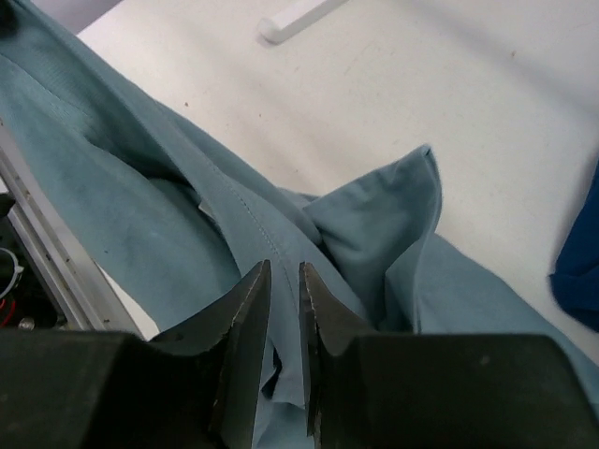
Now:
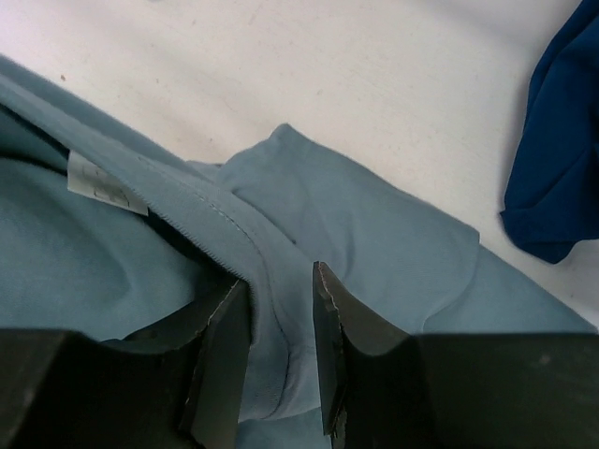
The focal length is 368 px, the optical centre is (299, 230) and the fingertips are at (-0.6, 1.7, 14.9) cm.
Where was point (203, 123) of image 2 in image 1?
[293, 156]
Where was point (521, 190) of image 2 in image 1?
[573, 257]
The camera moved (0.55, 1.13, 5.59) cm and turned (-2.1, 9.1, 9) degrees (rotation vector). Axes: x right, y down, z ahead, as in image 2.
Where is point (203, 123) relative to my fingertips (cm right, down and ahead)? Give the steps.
Same point in image 1: (293, 156)
Lens distortion: small
Without the rotation = (293, 156) rotated by (2.1, -9.1, -9) degrees = (221, 147)
Disparity in y = 147 - 123 = 24 px
Pixels from centre = 147 - 230 = -83 px
Depth = (focal length · move down - pixels from centre · move ahead) / disparity = (368 · 1.13 - (-83) · 5.59) / 24 = (415.84 - (-463.97)) / 24 = 879.81 / 24 = 36.7 cm
Right of the camera = (x - centre x) · depth / focal length = (203 - 299) · 36.7 / 368 = -9.6 cm
Down from the camera = (y - centre y) · depth / focal length = (123 - 230) · 36.7 / 368 = -10.7 cm
Offset = (right, down, depth) - fingertips = (-9.6, -10.7, 36.7) - (-0.6, 1.7, 14.9) = (-9.0, -12.4, 21.8) cm
Between the fingers? no
